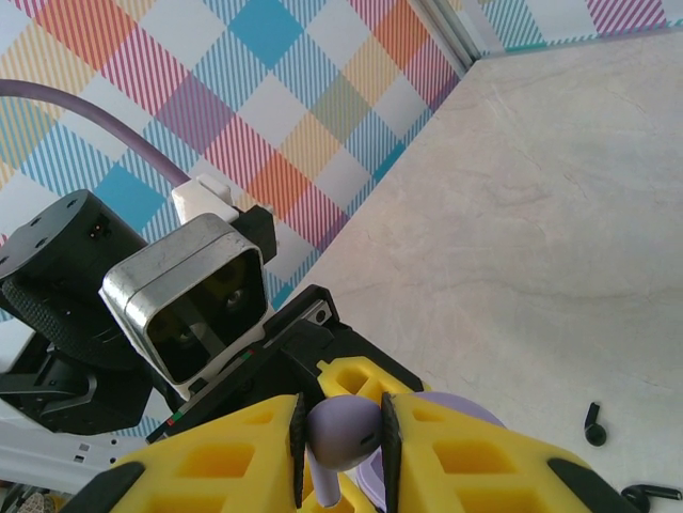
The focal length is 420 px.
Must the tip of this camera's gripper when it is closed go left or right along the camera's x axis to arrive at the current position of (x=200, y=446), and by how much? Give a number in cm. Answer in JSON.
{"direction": "left", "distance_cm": 2.4}

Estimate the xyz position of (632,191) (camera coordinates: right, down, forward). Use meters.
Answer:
(0.284, -0.063, 0.399)

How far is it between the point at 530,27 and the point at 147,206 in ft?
2.168

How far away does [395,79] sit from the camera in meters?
0.767

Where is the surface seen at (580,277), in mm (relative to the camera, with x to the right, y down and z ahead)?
(227, 18, 387)

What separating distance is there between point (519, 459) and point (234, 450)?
1.76 inches

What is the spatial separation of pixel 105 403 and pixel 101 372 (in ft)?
0.059

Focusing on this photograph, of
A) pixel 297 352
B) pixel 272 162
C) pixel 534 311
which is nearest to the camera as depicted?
pixel 297 352

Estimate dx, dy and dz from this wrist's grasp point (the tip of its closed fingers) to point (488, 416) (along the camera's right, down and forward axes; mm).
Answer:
(42, 11, 28)

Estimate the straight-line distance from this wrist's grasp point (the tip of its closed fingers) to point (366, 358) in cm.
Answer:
6.8

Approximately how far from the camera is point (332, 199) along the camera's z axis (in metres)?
0.785

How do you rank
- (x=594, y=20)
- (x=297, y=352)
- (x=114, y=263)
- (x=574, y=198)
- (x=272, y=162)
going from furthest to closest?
(x=272, y=162) > (x=594, y=20) > (x=574, y=198) > (x=114, y=263) > (x=297, y=352)

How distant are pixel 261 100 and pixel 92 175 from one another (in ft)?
0.920

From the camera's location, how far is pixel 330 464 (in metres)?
0.086

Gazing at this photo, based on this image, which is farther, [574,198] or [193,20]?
[193,20]

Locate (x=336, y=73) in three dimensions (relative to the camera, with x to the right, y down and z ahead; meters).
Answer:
(0.000, -0.317, 0.718)

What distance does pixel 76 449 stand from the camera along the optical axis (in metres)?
0.393

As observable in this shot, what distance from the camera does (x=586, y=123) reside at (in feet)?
1.597

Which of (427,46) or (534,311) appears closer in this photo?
(534,311)

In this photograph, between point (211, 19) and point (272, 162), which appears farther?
point (272, 162)

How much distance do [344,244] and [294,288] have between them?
16.0cm

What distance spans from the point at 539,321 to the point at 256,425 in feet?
1.240

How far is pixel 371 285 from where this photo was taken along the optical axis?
0.593 metres

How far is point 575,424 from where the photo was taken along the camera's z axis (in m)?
0.322

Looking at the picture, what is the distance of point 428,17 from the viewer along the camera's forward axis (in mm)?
751

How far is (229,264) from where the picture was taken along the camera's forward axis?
12.3 centimetres

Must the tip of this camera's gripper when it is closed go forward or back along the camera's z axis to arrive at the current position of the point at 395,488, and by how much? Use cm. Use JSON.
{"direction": "back", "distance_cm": 1.7}
